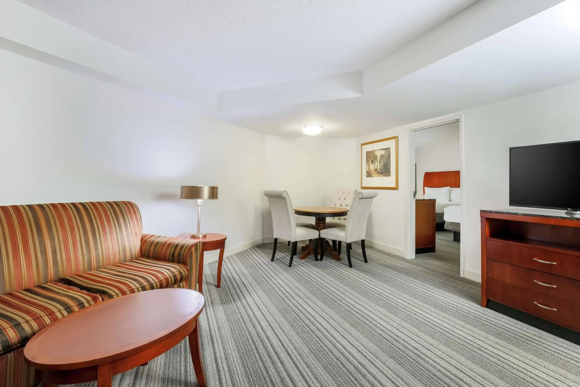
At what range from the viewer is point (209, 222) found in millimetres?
3885

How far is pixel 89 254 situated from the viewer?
211cm

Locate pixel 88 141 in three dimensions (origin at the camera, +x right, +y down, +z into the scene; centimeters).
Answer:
(-189, -49, 249)

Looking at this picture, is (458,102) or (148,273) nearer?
(148,273)

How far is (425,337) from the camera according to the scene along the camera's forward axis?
1986 millimetres

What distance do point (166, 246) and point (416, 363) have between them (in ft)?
6.98

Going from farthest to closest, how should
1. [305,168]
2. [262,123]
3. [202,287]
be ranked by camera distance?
1. [305,168]
2. [262,123]
3. [202,287]

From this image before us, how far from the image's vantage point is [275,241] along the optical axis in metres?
4.09

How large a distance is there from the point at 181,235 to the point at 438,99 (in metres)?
3.27

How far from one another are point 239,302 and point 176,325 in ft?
4.47

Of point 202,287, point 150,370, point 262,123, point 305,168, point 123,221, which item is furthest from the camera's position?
point 305,168

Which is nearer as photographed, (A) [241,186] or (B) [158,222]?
(B) [158,222]

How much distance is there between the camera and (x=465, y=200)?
3.32 meters

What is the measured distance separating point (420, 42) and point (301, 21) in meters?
1.03

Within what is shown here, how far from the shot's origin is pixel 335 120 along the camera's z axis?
404cm

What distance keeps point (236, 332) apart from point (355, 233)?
2290 millimetres

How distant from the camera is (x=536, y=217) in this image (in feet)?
6.86

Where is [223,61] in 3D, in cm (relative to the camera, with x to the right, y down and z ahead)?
(-70, -138, 277)

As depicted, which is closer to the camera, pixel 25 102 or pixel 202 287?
pixel 25 102

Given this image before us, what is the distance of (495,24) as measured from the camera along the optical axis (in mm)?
1714

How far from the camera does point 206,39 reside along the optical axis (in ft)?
7.79

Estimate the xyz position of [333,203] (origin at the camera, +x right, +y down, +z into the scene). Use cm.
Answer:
(87, 21, 534)

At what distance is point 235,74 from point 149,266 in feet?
7.35
